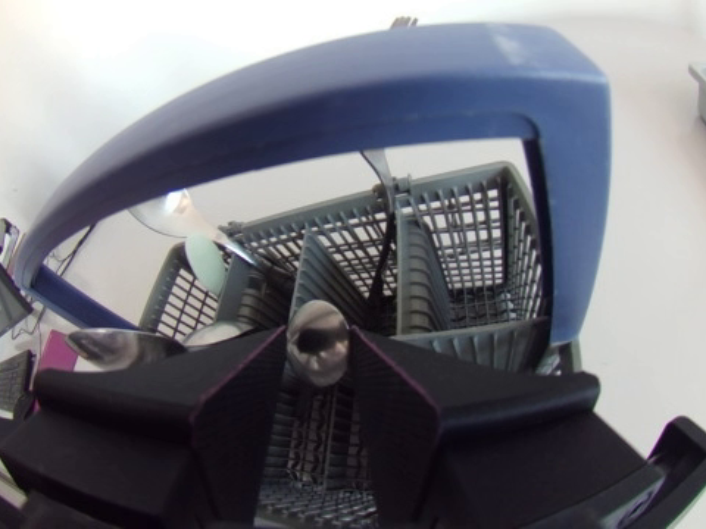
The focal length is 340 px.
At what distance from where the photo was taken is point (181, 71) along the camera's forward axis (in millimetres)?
575

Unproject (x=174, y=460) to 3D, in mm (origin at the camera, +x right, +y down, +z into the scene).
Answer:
(-23, 27, 34)

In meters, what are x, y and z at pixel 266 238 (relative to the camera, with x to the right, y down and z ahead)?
(-0.049, -0.015, 0.187)

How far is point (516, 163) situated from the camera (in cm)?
27.7

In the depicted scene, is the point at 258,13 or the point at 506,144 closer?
the point at 506,144

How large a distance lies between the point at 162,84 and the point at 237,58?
0.712 feet

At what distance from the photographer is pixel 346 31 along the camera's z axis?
0.498 meters

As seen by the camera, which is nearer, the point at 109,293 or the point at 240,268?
the point at 240,268

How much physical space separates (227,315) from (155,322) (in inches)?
2.35

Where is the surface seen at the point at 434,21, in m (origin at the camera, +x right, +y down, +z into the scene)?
(0.154, -0.419, 0.458)

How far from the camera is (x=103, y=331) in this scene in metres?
0.096

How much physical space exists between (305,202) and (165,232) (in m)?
0.215

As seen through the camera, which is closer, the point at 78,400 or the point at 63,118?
the point at 78,400

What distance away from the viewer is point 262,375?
0.252ft

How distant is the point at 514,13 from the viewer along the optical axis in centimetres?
40.9

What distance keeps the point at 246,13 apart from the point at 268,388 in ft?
2.136

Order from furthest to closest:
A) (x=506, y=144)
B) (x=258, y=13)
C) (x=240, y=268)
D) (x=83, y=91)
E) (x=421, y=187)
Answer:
(x=83, y=91), (x=258, y=13), (x=506, y=144), (x=240, y=268), (x=421, y=187)

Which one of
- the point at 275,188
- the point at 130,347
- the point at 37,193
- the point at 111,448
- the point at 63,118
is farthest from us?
the point at 37,193

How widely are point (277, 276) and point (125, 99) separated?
80.8 cm

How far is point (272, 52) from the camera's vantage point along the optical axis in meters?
0.543

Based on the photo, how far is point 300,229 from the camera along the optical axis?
0.593ft

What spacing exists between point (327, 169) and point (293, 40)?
0.345 metres

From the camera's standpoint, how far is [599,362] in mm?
168
